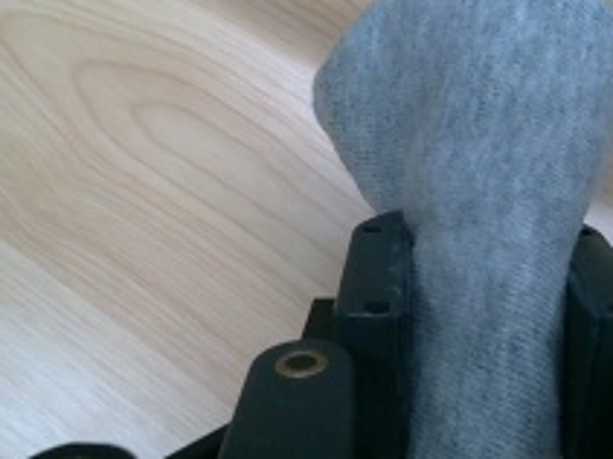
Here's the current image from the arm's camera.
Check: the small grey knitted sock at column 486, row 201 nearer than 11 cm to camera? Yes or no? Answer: yes
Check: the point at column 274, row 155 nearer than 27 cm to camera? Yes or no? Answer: yes
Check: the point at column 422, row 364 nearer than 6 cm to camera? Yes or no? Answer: no
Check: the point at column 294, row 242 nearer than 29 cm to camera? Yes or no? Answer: yes
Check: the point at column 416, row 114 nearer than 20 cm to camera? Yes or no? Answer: yes
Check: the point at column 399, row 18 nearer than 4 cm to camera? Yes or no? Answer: no
